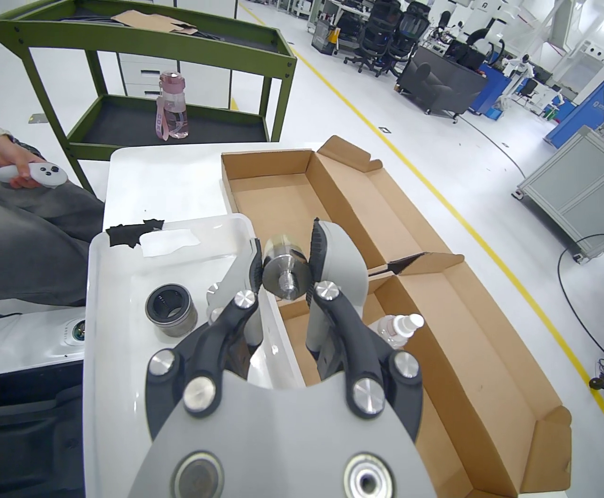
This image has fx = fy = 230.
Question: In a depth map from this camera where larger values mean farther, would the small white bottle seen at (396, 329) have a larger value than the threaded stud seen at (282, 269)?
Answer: Yes

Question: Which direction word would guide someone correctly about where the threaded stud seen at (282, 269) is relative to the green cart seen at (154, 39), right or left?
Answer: Right

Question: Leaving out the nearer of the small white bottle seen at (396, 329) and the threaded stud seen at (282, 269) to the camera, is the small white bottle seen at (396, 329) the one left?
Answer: Yes

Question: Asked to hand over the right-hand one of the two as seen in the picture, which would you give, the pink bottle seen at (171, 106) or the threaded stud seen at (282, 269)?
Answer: The threaded stud

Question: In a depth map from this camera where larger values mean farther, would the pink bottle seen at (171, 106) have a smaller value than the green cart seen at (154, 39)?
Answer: No

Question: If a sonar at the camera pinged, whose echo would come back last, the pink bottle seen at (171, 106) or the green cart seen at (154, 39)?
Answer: The pink bottle

